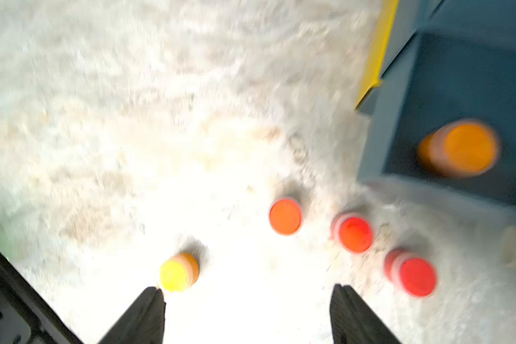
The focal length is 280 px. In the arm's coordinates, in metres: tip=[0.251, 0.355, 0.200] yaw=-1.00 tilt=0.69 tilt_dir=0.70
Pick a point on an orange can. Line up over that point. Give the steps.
Orange can: pixel (459, 151)
Spot straight below the gripper: (263, 242)
Offset right in the picture ≈ 0.125 m
Offset up in the picture ≈ 0.063 m
Picture right, in the arm's axes = (cos(yaw), sin(yaw)) = (cos(-1.00), sin(-1.00)) = (0.540, -0.841)
Picture up, in the arm's axes = (-sin(yaw), cos(yaw)) = (0.841, 0.540)
Move = offset right × picture right + offset up × picture up = 0.125 × (0.540, -0.841) + 0.063 × (0.841, 0.540) = (0.120, -0.071) m
Target = tip + move = (0.251, 0.355) + (0.120, -0.071) = (0.371, 0.284) m
Length of the move = √(0.120² + (-0.071)²) = 0.139 m
Lined up before the move (within 0.02 m)? 0.139 ≥ 0.02, so no
